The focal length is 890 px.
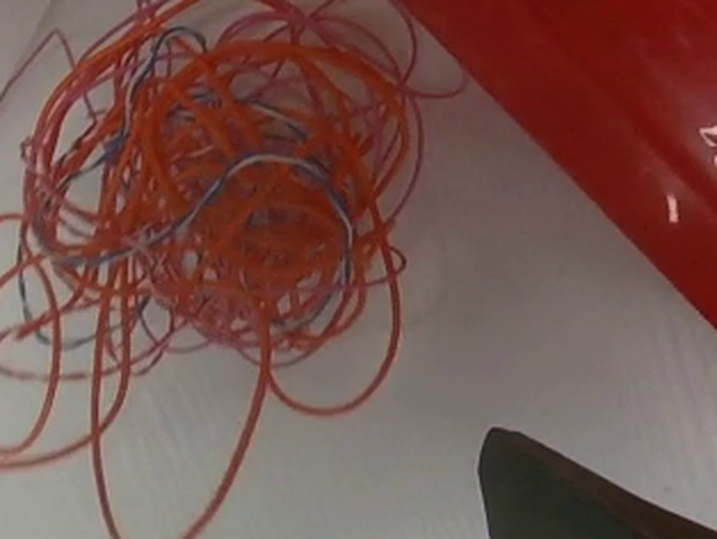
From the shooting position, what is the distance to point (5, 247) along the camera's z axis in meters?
0.284

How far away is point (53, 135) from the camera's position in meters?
0.274

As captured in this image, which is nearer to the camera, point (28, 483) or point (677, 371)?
point (677, 371)

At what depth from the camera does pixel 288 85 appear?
26.0cm

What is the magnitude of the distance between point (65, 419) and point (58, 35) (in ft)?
0.402

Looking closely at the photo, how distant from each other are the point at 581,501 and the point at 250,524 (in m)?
0.182

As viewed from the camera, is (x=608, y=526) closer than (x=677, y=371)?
Yes

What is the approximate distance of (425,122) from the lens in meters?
0.258

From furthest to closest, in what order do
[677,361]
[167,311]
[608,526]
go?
[167,311] > [677,361] > [608,526]

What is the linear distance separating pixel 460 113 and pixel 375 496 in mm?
114

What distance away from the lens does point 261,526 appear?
27.7cm

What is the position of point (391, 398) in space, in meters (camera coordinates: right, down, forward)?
(0.010, 0.038, 0.267)

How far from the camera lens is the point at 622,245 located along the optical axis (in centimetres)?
25.2

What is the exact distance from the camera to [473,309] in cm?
26.1

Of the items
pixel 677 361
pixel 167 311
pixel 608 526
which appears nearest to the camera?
pixel 608 526

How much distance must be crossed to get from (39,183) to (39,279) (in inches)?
1.23

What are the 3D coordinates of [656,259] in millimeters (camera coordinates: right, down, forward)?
(77, -2, 246)

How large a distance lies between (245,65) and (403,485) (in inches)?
5.16

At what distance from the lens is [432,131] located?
0.258 m

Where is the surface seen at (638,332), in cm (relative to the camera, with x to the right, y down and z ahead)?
(7.5, 1.7, 25.4)

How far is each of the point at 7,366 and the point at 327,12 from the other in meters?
0.153

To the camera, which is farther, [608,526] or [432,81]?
[432,81]

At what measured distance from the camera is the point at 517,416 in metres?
0.261
